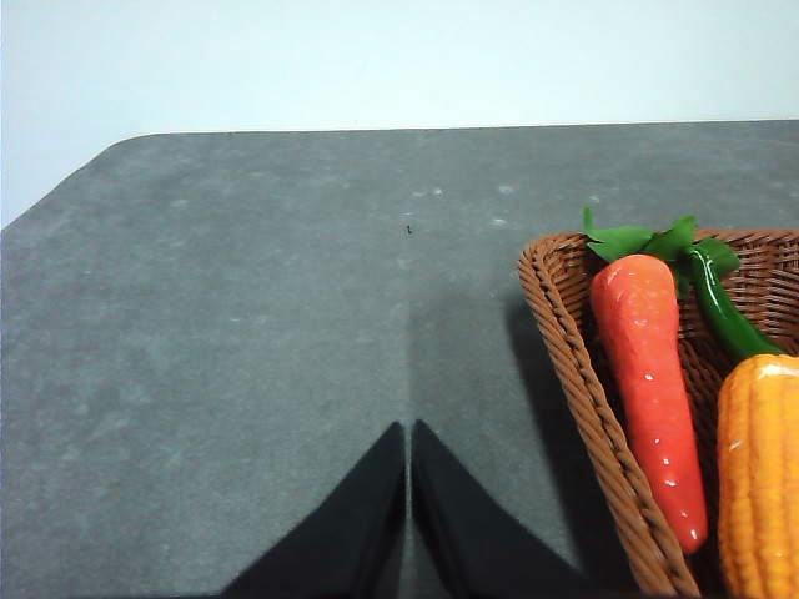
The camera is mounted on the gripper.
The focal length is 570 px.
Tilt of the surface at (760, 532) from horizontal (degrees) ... 49 deg
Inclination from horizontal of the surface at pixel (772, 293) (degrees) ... 71 deg
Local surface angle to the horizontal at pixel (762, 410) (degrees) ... 28 deg
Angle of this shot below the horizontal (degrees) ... 33 deg
